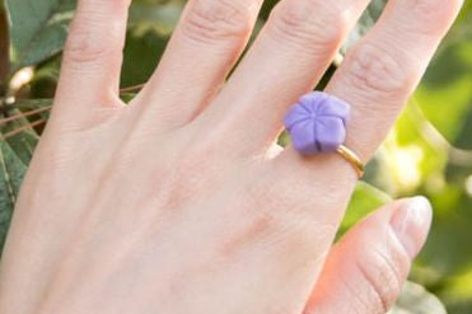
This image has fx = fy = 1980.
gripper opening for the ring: 1.7 cm.
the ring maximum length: 2.4 cm.
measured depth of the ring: 49.3 cm.
